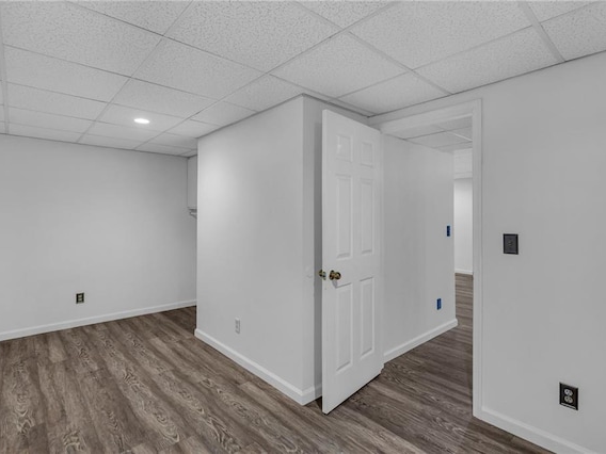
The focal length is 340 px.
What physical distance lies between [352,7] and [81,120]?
2.92 meters

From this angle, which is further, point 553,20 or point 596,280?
point 596,280

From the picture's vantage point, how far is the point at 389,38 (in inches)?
68.7

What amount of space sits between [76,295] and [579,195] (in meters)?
5.15

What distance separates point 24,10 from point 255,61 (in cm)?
109

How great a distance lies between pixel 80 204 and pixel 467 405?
4.75m

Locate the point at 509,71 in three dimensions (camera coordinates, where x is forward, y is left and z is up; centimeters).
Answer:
(215, -129, 97)

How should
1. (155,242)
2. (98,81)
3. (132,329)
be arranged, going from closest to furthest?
1. (98,81)
2. (132,329)
3. (155,242)

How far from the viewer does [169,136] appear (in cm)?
388

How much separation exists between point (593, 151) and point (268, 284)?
7.70 feet

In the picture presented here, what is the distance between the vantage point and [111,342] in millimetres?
3728

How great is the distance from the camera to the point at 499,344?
230 cm

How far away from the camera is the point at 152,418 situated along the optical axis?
2.34 meters

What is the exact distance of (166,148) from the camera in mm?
4556

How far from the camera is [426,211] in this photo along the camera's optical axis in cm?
379

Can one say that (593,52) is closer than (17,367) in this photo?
Yes

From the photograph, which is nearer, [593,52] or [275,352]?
[593,52]

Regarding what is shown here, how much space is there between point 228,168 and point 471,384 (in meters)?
2.95

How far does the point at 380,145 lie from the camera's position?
2965mm

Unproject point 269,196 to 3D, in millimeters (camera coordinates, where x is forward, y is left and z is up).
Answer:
(2895, 293, 261)

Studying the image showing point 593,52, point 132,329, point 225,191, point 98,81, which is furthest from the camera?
point 132,329

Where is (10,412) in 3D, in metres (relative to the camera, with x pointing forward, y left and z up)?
(2.37, 2.11, -1.34)

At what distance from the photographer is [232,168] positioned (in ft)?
11.1
